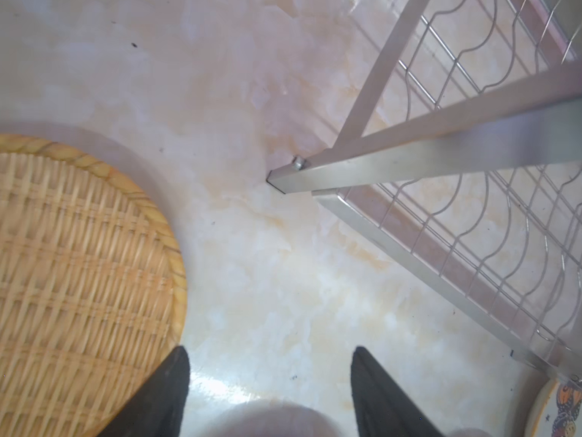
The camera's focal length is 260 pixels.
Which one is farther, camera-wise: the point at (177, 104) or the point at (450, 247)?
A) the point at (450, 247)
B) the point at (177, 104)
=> A) the point at (450, 247)
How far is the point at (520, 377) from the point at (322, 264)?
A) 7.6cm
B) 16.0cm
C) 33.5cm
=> C) 33.5cm
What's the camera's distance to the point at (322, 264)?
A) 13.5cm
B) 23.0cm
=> B) 23.0cm
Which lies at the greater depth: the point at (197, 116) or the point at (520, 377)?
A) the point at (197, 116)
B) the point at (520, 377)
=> B) the point at (520, 377)
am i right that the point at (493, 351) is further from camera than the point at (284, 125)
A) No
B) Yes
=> B) Yes
